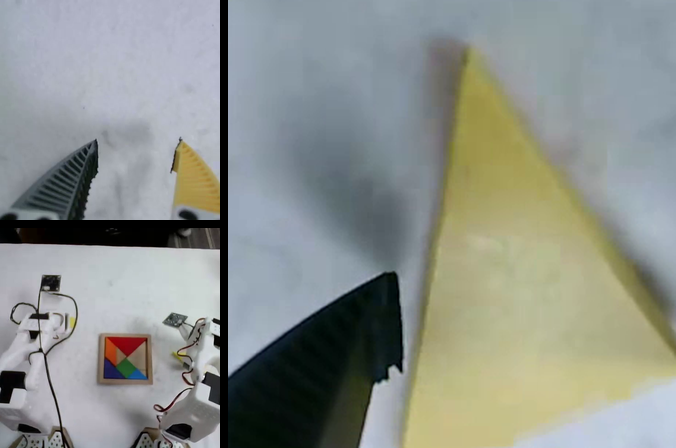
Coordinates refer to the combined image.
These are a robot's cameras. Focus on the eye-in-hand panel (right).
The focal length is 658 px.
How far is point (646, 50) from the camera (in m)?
0.114
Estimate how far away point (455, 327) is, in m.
0.138
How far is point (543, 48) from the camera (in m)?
0.116
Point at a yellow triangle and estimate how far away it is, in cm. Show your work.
Position in the image: (531, 300)
Opposite edges: (427, 268), (660, 304)
Size in the image = √((660 − 427)² + (304 − 268)²) = 236 px
Actual size ≈ 4.8 cm
Distance = focal length × actual size ÷ size in the image = 658 × 4.8 ÷ 236 = 13.4 cm
